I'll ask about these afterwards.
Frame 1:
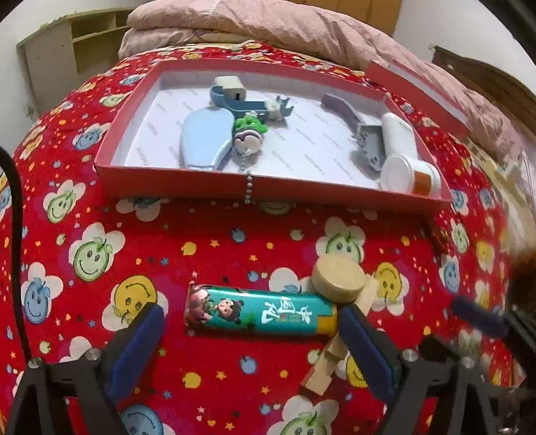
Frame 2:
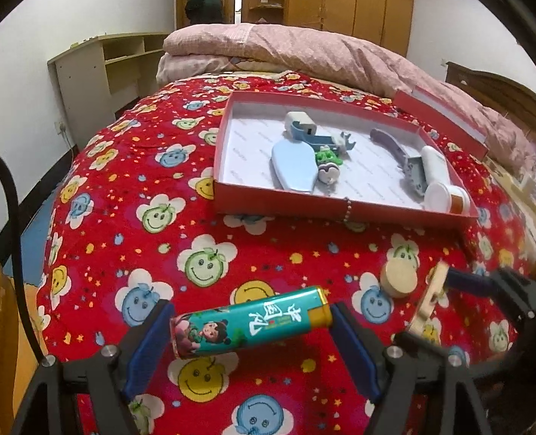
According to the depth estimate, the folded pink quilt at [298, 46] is twenty-six inches from the camera.
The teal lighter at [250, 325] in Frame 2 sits four inches from the camera.
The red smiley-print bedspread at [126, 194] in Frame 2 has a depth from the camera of seven inches.
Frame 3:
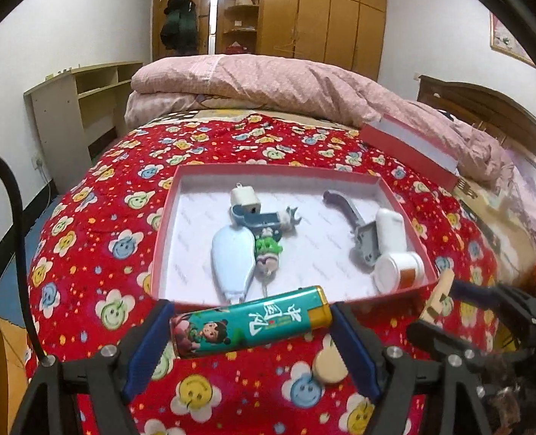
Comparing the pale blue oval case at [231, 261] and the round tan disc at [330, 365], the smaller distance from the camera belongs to the round tan disc.
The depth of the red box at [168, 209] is nine inches.
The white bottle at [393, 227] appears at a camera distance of nine inches.
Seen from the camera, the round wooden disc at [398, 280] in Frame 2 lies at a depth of six inches.
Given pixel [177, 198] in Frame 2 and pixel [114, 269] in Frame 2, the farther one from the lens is pixel [177, 198] in Frame 2.
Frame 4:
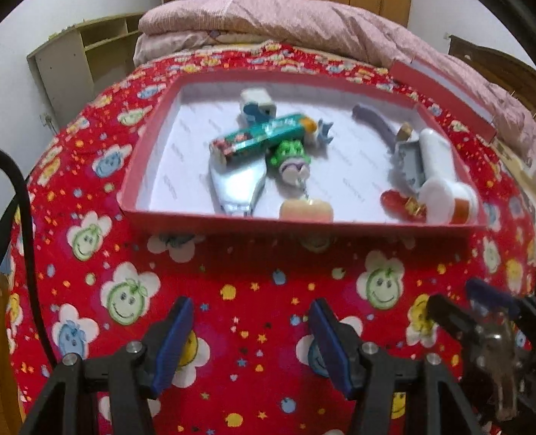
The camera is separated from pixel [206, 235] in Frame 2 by seven inches.
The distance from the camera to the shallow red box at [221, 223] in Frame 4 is five inches.
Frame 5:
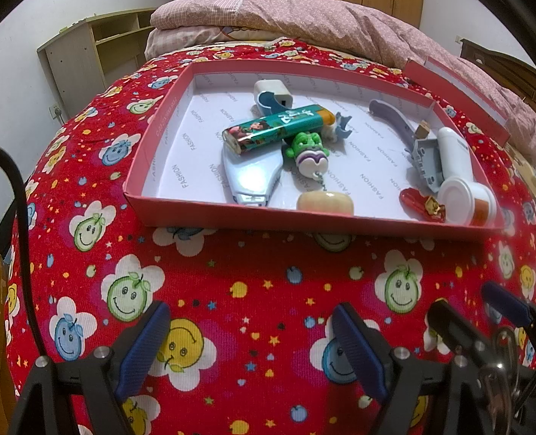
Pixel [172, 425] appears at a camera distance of three inches.
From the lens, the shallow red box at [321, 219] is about four inches away.
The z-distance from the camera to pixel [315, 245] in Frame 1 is six inches.
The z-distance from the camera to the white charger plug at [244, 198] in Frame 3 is ten inches.
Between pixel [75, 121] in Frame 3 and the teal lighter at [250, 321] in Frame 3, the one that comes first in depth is the teal lighter at [250, 321] in Frame 3.
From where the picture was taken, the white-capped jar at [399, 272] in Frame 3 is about seven inches away.
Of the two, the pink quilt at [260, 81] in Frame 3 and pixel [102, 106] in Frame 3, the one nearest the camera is the pink quilt at [260, 81] in Frame 3.
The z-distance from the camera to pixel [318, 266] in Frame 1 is five inches.
